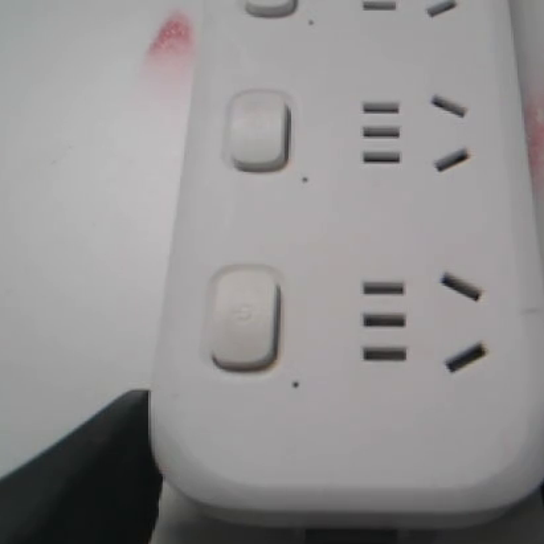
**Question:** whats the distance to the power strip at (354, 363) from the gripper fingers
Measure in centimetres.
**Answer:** 2.5 centimetres

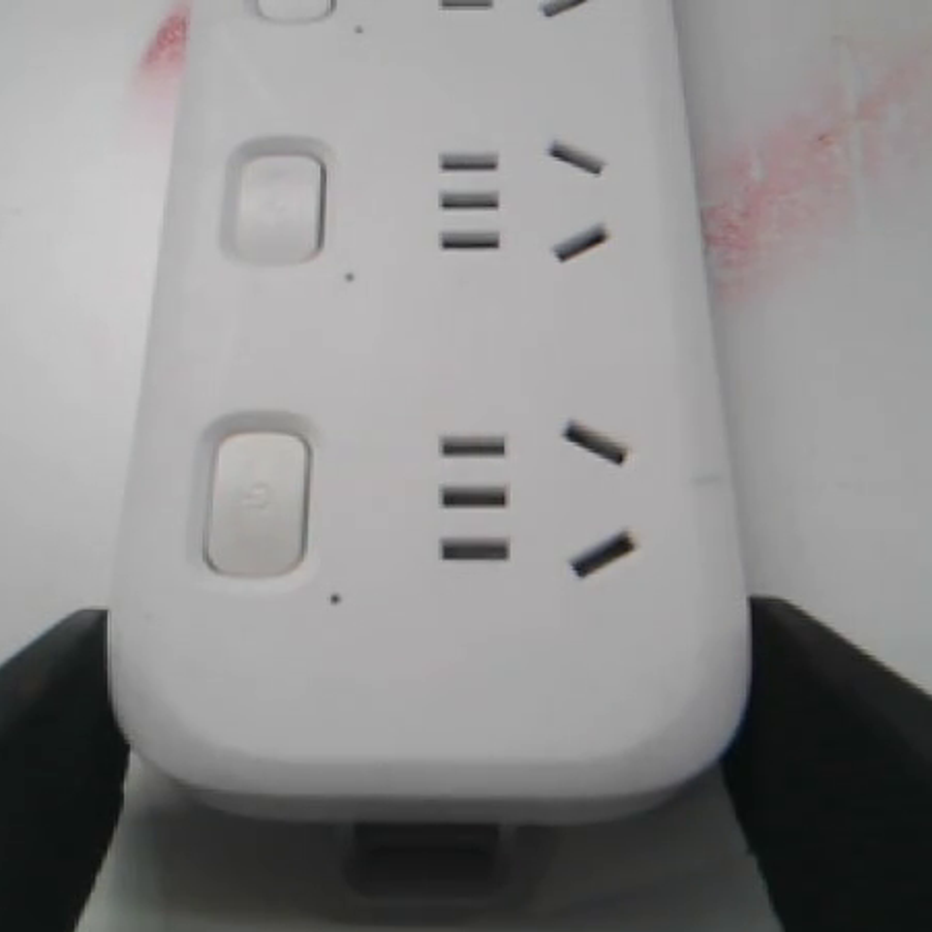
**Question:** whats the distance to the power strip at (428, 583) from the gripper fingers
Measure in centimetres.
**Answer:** 2.5 centimetres

